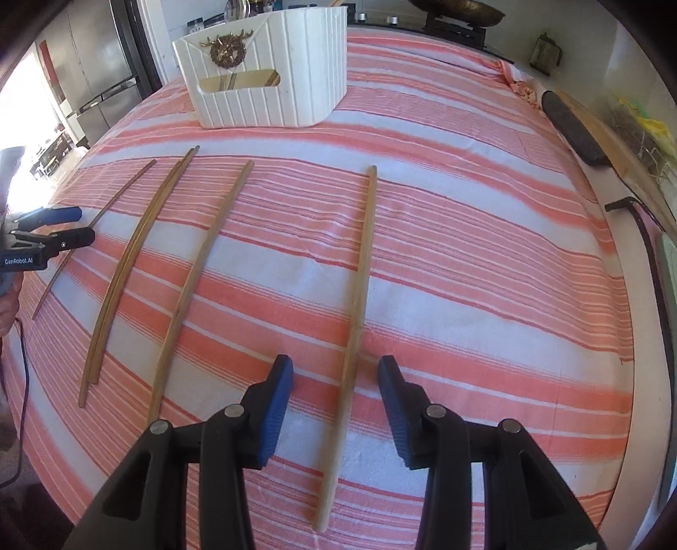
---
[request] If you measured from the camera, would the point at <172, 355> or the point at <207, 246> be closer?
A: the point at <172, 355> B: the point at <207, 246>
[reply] A
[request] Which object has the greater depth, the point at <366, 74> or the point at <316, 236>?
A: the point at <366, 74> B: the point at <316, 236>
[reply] A
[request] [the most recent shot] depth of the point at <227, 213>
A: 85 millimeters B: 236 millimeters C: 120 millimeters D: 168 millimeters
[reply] D
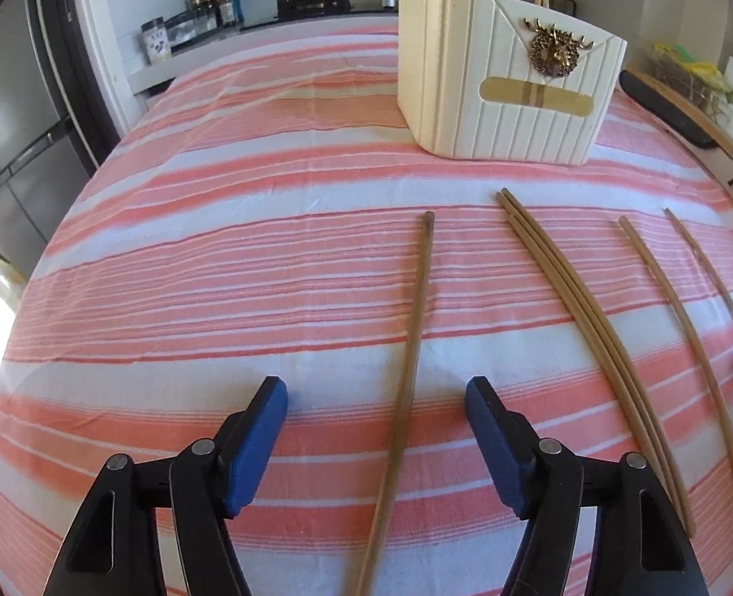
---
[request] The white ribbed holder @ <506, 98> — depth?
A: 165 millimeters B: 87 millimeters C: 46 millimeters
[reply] A
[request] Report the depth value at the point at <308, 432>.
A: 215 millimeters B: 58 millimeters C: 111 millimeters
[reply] C
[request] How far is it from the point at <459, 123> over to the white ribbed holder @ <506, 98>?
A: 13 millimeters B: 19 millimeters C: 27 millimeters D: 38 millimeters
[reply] D
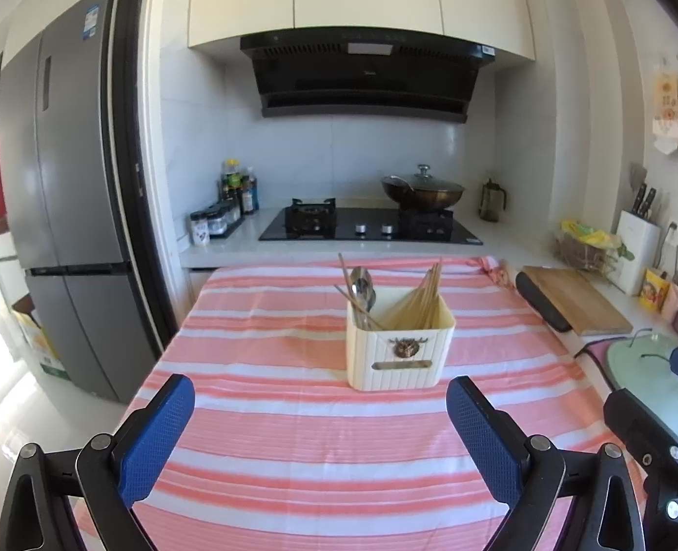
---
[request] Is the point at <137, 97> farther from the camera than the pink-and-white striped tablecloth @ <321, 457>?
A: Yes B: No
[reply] A
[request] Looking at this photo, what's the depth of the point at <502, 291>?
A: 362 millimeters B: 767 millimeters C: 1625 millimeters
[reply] B
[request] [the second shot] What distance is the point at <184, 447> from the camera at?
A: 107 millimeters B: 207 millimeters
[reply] A
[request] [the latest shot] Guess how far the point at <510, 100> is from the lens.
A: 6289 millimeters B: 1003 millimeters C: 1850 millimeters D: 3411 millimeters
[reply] B
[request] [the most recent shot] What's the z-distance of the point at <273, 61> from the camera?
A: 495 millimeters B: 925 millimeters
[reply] B
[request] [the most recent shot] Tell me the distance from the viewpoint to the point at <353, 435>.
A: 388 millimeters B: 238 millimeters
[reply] A
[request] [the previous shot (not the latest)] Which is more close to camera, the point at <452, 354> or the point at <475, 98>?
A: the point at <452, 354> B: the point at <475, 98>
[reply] A
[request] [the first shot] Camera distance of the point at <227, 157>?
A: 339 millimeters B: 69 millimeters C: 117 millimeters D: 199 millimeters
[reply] D
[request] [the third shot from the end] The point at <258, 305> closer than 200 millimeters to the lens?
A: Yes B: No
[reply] A
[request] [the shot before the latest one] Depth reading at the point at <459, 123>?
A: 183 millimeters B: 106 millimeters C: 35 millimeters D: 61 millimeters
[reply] A
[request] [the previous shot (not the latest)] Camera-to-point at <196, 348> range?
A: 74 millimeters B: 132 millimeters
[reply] B
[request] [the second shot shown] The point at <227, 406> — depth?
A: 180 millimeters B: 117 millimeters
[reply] B
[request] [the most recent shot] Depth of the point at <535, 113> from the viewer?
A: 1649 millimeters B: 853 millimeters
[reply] B
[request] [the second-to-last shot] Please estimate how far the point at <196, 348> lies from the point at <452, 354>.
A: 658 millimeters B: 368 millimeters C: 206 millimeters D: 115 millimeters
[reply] D
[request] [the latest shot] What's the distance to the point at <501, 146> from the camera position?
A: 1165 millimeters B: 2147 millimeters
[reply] A
